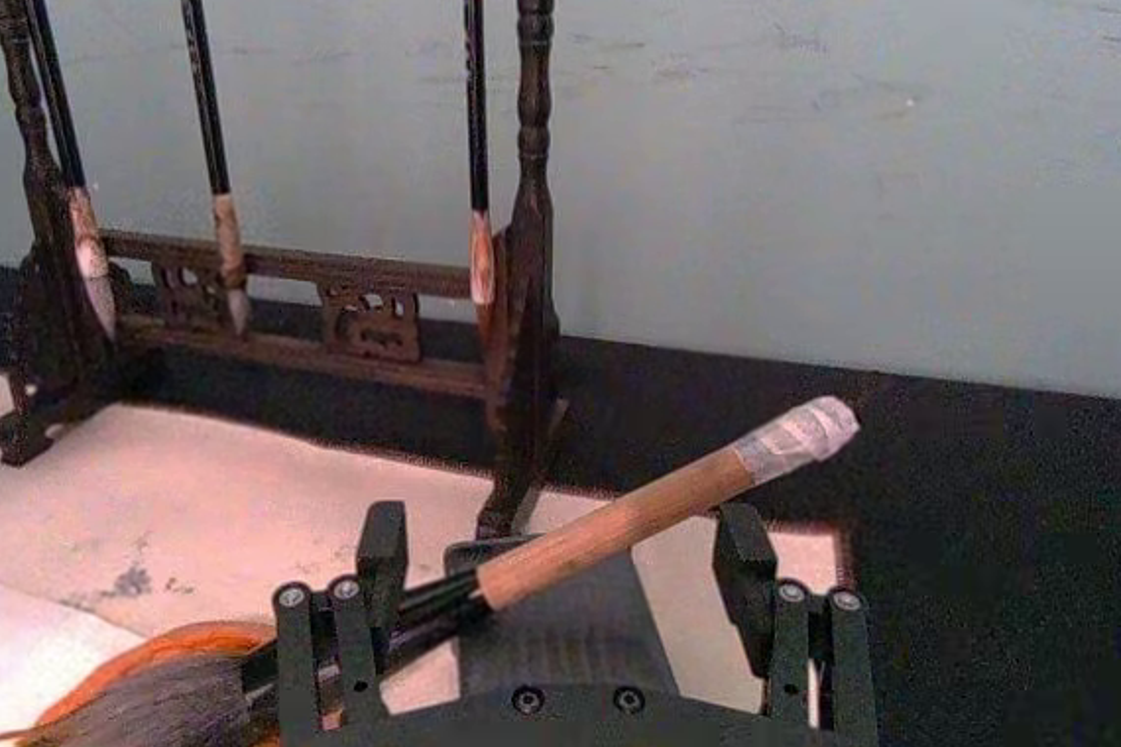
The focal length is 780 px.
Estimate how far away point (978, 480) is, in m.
0.355
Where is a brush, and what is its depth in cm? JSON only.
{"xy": [191, 704], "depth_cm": 20.8}
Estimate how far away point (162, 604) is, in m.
0.303
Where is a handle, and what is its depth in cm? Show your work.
Pixel: (813, 429)
Edge pixels: (483, 596), (851, 412)
Apparent span = √((851 − 483)² + (596 − 412)²) = 411 px
True span ≈ 11.5 cm
Depth = focal length × true span ÷ apparent span = 780 × 11.5 ÷ 411 = 21.8 cm
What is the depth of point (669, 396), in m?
0.431
